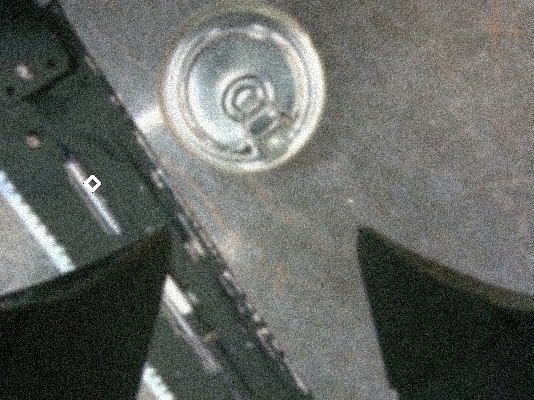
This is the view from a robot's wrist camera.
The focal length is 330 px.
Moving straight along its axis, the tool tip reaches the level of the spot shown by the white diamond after 4.1 inches.
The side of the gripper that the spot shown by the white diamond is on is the left.
